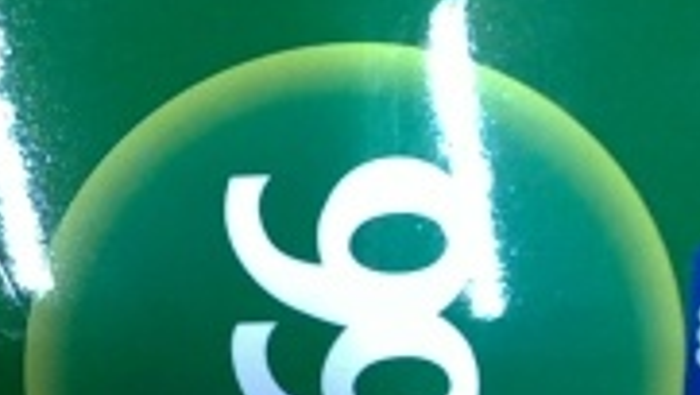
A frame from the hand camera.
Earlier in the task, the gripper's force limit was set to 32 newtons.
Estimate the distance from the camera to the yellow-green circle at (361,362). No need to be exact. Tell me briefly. 7 centimetres.
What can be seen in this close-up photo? A green printed surface, a ring, white characters, bright glare streaks and a blue edge
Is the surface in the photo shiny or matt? Shiny, with bright reflections
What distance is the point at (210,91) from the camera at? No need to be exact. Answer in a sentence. I'd estimate 7 centimetres.
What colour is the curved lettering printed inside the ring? The lettering is white.
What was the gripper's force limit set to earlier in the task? The gripper's force limit was set to 32 newtons.
